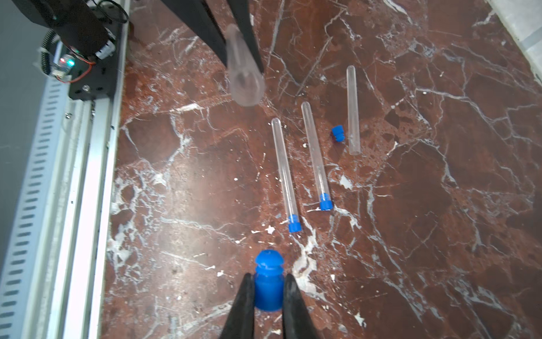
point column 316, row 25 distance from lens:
376 mm
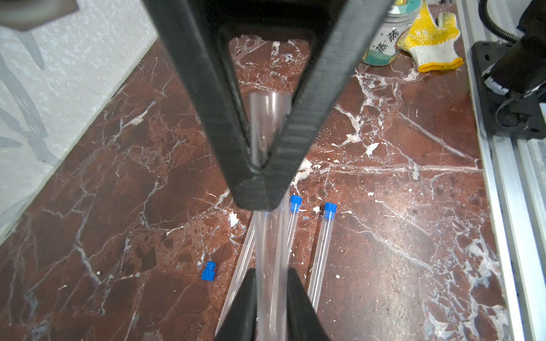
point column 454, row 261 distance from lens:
235 mm
